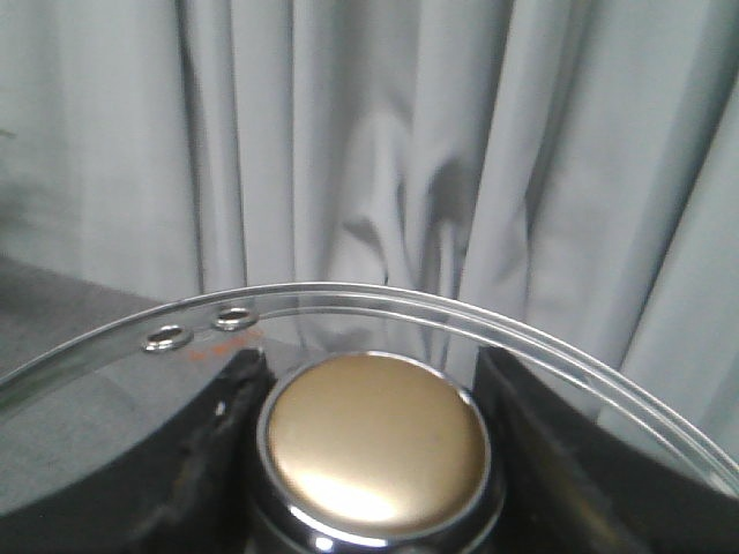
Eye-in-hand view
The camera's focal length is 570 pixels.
Q: which one is more distant the spot at pixel 358,230 or the spot at pixel 627,164
A: the spot at pixel 358,230
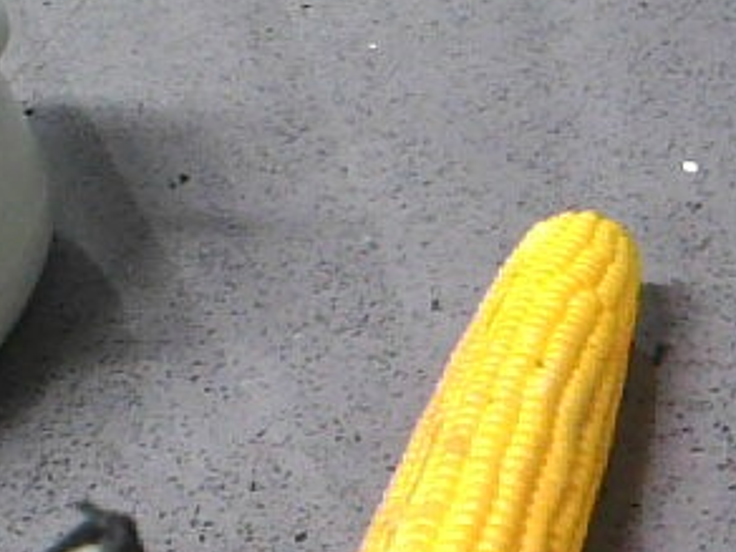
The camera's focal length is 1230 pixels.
Q: which one is more distant the spot at pixel 34,510 or the spot at pixel 160,86
A: the spot at pixel 160,86
